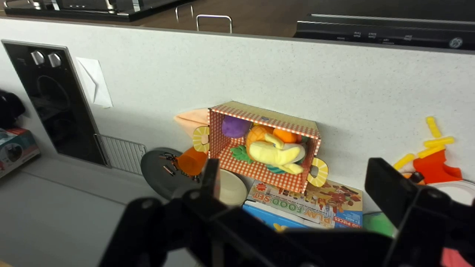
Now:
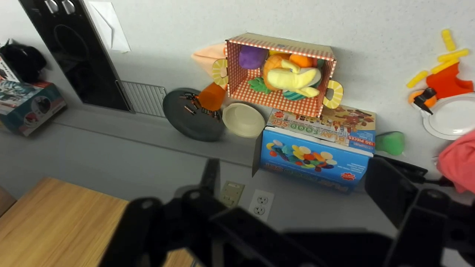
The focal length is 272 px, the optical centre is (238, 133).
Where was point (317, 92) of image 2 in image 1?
[300, 170]
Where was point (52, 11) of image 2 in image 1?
[38, 62]
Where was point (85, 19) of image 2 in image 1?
[70, 72]
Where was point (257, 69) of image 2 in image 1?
[241, 138]
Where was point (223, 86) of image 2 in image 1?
[204, 152]
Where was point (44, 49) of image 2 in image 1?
[25, 97]
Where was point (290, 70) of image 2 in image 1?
[273, 144]
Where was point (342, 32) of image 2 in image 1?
[327, 109]
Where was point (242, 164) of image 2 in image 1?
hidden
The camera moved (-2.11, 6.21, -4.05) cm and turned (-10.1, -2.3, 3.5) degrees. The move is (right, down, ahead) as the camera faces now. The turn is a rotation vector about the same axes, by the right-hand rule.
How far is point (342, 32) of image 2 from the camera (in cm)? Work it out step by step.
In image 1: (327, 109)
Lens distortion: small
With the camera's turn undone = (327, 109) rotated by (10.1, 2.3, -3.5) degrees = (339, 53)
Parallax in y = 53 - 32 = 21 px
Pixels from centre = 53 - 133 = -80 px
Depth = (focal length · move down - pixels from centre · move ahead) / parallax = (272 · 6.21 - (-80) · (-4.05)) / 21 = (1689.12 - 324) / 21 = 1365.12 / 21 = 65.0 cm
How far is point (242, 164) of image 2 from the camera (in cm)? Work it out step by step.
In image 1: hidden, so can't triangulate
Estimated depth ≈ 102.1 cm
